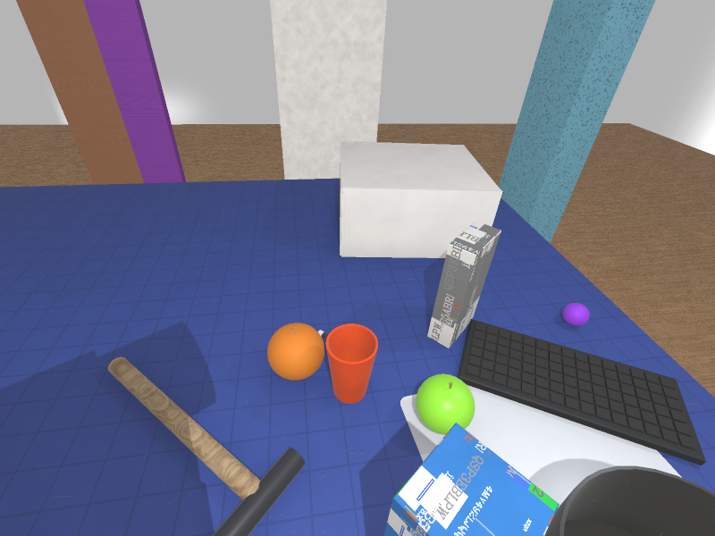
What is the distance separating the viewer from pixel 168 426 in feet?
1.44

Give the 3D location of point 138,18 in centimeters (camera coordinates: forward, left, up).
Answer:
(100.2, 61.0, 69.4)

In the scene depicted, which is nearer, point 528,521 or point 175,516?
point 528,521

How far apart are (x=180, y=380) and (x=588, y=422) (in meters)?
0.56

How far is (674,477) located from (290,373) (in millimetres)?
408

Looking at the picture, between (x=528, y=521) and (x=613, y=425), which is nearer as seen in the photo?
(x=528, y=521)

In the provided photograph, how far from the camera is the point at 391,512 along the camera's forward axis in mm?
227

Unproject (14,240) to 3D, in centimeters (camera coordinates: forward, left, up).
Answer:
(76.8, 73.0, 5.8)

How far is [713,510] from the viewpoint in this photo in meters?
0.32

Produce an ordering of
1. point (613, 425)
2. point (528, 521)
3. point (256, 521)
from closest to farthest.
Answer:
point (528, 521) < point (256, 521) < point (613, 425)

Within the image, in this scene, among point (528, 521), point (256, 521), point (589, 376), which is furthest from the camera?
point (589, 376)

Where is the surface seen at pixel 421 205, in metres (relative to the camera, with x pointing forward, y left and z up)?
(0.705, -0.125, 0.123)

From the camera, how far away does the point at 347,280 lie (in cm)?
70.7

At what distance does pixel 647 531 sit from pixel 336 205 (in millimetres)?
813

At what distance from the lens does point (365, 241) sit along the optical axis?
751 mm

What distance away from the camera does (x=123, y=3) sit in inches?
38.50

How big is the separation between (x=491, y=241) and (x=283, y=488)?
0.40m

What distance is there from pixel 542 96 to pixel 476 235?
5.312 feet

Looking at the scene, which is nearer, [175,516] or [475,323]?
[175,516]

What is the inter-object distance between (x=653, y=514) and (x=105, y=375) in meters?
0.67

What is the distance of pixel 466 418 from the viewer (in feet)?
1.41

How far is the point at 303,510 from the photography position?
0.39 metres

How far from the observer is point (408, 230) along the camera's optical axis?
0.74 m
